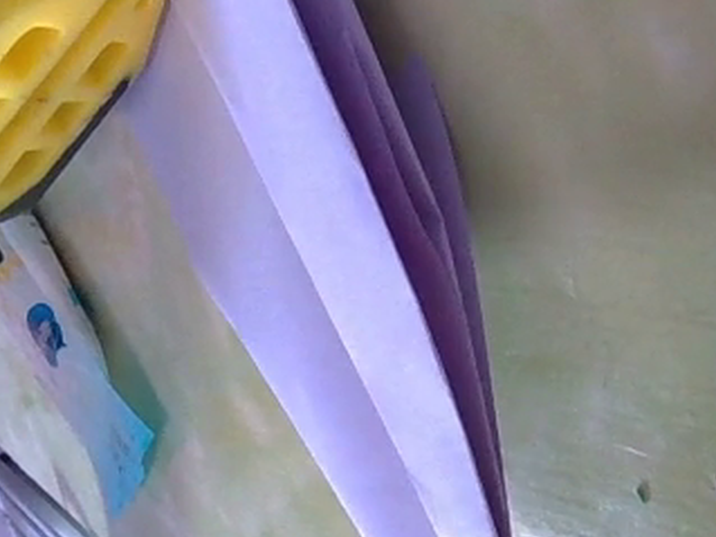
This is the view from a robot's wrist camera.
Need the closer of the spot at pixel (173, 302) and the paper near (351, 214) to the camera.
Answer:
paper near (351, 214)
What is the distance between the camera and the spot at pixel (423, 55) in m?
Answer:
0.105
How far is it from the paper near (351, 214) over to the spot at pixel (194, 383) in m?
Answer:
0.109
